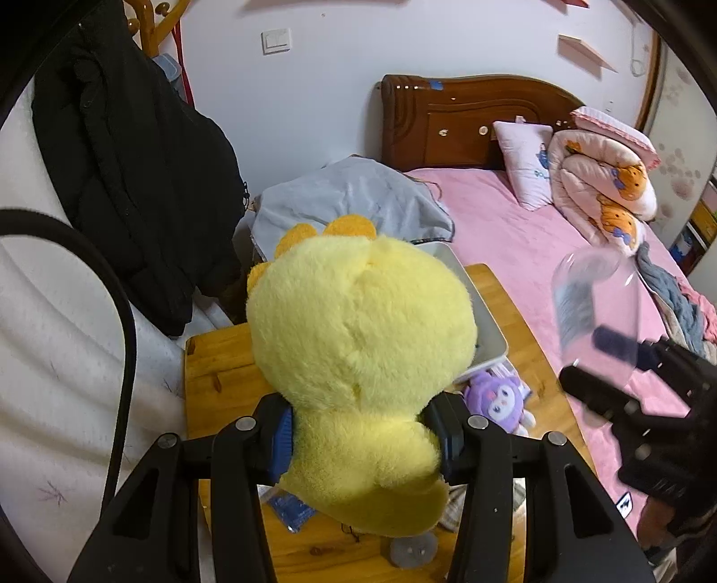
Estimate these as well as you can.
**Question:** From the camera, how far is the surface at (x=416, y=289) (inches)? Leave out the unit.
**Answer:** 3.1

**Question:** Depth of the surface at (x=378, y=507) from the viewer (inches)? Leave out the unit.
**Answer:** 2.9

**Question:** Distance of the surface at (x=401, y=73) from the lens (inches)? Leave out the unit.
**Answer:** 25.6

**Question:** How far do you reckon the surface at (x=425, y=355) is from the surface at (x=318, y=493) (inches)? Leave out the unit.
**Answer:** 2.3

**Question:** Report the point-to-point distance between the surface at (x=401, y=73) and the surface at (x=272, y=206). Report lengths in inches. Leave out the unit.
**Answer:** 23.5

